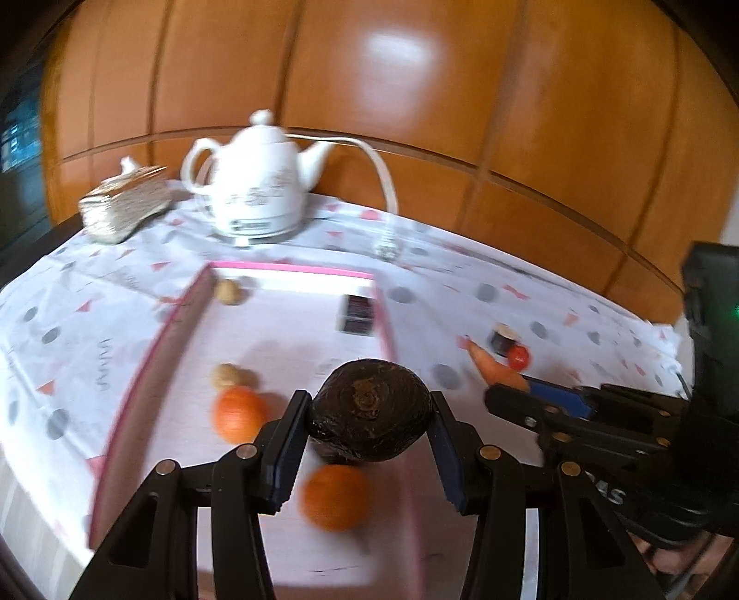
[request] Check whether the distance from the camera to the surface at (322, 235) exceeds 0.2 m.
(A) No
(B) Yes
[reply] B
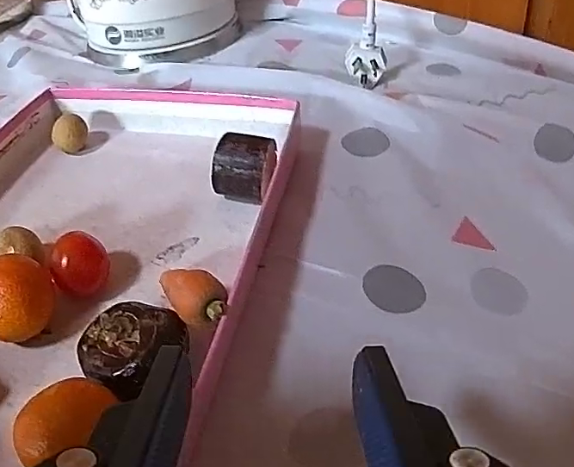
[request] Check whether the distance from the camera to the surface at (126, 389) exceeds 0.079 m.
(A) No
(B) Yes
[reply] B
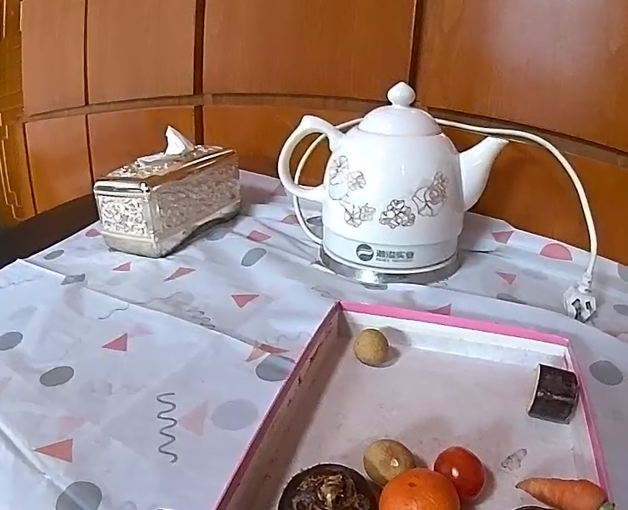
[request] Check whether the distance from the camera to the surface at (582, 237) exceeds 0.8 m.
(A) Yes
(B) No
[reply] B
